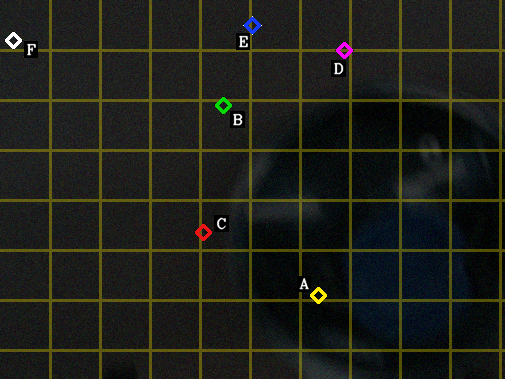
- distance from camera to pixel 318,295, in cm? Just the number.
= 30.2
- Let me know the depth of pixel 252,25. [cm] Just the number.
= 35.3
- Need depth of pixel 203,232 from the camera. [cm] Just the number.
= 38.1
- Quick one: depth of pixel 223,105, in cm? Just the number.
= 36.4
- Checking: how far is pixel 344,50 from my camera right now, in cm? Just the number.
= 35.0
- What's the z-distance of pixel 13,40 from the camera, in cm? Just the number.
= 37.0
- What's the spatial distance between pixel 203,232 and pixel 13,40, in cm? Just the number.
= 16.8
